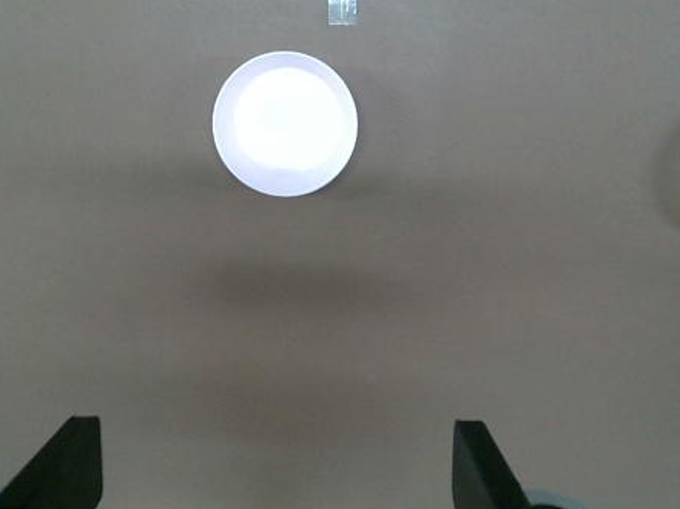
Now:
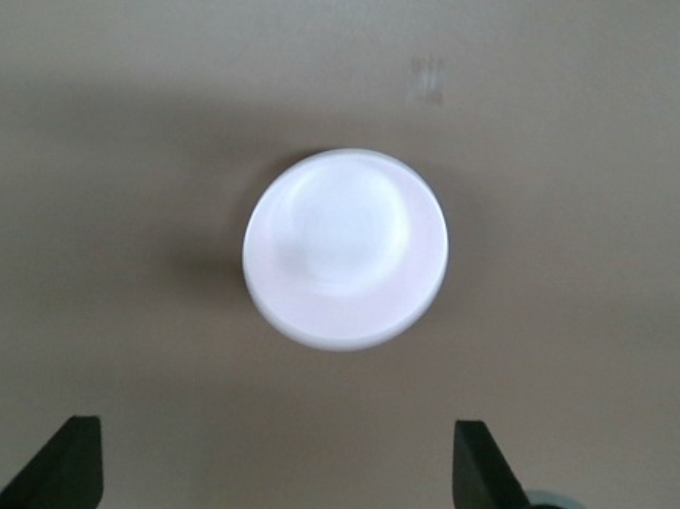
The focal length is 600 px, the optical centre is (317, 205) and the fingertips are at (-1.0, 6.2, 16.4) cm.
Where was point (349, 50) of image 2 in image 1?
out of view
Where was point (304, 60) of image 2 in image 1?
out of view
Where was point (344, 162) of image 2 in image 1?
[279, 64]
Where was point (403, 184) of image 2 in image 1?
[321, 75]
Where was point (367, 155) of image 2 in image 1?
[295, 57]
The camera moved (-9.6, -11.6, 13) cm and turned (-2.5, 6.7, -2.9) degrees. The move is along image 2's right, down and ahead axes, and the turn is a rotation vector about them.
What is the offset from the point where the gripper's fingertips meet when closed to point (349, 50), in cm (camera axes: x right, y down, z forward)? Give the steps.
In image 1: out of view, so can't triangulate
Depth ~ 36.5 cm
Right of the camera = (x - centre x) * depth / focal length = (349 - 317) * 36.5 / 600 = 1.9 cm
Down from the camera = (y - centre y) * depth / focal length = (50 - 205) * 36.5 / 600 = -9.4 cm
Offset = (right, down, depth) - fingertips = (1.9, -9.4, 36.5) - (-1.0, 6.2, 16.4) = (2.9, -15.6, 20.1) cm
Would closing now pinch that exact spot? no
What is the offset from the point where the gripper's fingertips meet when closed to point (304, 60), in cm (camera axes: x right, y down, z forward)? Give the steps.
In image 1: out of view, so can't triangulate
Depth ~ 36.4 cm
Right of the camera = (x - centre x) * depth / focal length = (304 - 317) * 36.4 / 600 = -0.8 cm
Down from the camera = (y - centre y) * depth / focal length = (60 - 205) * 36.4 / 600 = -8.8 cm
Offset = (right, down, depth) - fingertips = (-0.8, -8.8, 36.4) - (-1.0, 6.2, 16.4) = (0.2, -15.0, 20.0) cm
Would closing now pinch that exact spot? no
